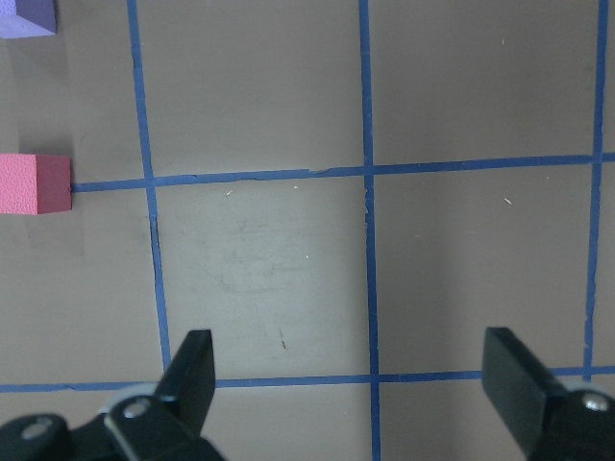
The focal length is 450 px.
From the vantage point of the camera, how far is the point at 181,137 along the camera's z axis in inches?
18.94

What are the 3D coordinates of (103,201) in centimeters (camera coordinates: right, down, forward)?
(-23.3, -3.1, 49.3)

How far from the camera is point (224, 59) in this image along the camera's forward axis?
1.537 ft

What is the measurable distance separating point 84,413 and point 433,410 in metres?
0.409

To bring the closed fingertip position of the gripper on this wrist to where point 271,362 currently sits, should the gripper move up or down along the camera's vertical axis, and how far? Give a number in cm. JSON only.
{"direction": "down", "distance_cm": 11.4}

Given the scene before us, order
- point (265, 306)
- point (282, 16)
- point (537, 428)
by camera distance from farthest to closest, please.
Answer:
point (265, 306), point (282, 16), point (537, 428)

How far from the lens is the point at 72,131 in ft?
1.587

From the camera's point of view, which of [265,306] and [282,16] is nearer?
[282,16]

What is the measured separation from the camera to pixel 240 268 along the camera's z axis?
0.499m

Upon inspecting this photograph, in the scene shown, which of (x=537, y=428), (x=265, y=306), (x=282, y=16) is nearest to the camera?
(x=537, y=428)

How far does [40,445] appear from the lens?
0.286 ft

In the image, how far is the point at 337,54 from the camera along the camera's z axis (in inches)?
18.26

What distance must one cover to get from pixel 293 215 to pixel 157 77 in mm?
205

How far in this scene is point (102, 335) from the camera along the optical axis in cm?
51.5

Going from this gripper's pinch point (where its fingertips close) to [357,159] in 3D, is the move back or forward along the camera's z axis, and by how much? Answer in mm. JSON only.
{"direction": "forward", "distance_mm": 319}

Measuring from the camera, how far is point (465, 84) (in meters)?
0.463

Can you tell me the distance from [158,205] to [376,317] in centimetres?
27.1

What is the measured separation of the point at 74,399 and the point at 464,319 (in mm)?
461

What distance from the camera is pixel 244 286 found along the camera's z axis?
1.646ft

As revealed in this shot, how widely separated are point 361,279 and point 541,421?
39.0cm

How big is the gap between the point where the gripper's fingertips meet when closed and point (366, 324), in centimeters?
35.3

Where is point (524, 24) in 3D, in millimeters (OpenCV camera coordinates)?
(211, -207, 453)

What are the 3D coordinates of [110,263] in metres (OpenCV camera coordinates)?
(-0.229, 0.039, 0.503)

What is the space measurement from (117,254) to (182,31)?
0.824 feet

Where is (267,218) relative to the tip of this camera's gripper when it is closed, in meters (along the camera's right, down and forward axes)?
(-0.064, -0.050, 0.331)

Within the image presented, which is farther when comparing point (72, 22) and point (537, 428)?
point (72, 22)

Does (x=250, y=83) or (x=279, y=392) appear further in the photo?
(x=279, y=392)
